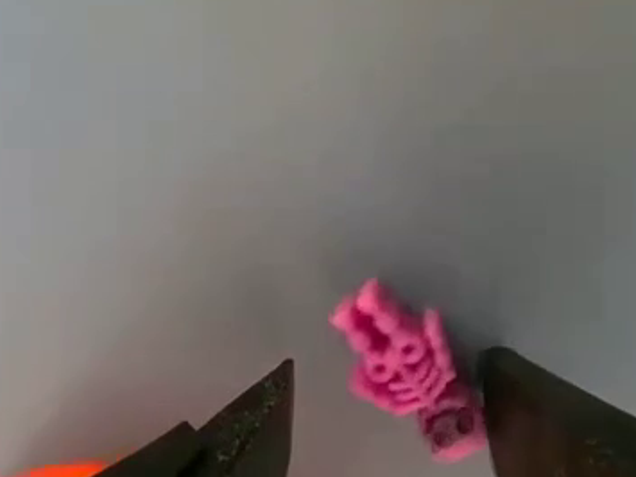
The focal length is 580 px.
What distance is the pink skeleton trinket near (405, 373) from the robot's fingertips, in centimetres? 0.8 cm
